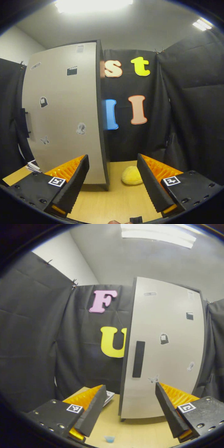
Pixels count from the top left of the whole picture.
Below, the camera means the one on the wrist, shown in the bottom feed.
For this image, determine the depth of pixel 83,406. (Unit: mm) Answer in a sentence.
The distance between the lens and pixel 83,406 is 84 mm.

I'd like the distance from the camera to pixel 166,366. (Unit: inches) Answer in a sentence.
Pixel 166,366 sits 14.5 in from the camera.

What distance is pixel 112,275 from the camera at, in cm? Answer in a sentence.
Pixel 112,275 lies at roughly 232.3 cm from the camera.

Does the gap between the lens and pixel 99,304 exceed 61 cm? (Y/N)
Y

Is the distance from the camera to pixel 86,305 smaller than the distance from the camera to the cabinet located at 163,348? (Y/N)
N

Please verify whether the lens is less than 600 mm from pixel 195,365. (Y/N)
Y

